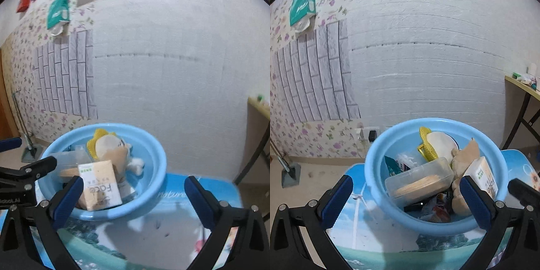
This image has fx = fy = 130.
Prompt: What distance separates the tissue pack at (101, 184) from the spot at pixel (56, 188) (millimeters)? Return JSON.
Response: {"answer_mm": 124}

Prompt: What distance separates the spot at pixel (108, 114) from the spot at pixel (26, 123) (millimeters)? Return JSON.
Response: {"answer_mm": 1282}

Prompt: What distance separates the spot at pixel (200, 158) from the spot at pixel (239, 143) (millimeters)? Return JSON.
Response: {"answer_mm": 290}

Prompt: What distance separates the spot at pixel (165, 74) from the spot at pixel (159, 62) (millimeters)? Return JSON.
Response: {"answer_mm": 65}

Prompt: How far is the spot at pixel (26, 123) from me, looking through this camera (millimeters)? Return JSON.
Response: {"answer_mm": 1178}

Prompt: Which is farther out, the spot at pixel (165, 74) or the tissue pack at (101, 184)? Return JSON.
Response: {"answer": "spot at pixel (165, 74)"}

